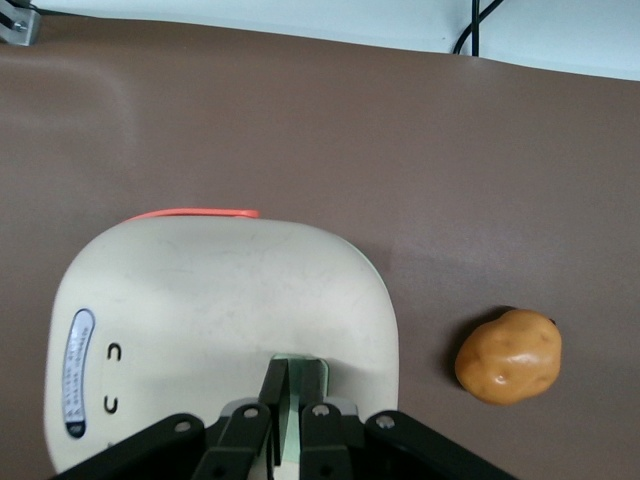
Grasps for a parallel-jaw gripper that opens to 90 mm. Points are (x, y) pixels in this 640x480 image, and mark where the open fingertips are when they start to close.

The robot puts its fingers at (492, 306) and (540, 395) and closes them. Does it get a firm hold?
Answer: Yes

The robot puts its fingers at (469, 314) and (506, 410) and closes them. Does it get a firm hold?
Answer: Yes

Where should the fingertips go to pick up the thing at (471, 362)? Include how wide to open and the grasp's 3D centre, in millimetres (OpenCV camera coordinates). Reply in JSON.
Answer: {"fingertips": [[483, 310], [529, 400]], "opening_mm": 87, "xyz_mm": [160, 101, 337]}

